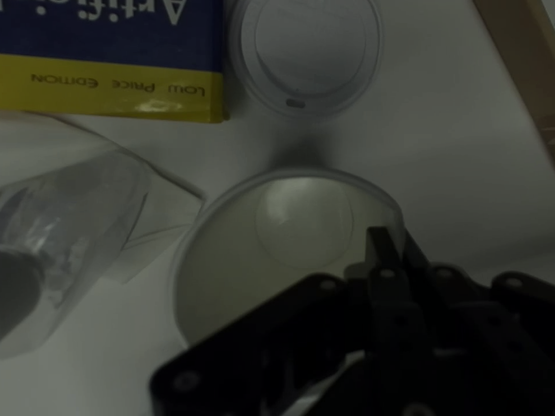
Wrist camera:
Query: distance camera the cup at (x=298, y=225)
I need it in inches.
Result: 10 inches
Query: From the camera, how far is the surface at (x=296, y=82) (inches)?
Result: 9 inches
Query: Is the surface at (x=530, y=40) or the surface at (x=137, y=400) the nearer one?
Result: the surface at (x=137, y=400)
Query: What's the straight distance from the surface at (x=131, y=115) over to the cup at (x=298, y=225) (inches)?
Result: 4 inches
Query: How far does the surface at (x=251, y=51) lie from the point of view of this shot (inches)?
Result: 9 inches
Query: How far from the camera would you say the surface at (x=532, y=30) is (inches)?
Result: 9 inches
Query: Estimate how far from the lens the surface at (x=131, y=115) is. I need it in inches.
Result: 8 inches
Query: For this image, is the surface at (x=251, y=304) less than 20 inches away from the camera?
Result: yep
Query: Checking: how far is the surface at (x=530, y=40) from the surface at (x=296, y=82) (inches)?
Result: 5 inches
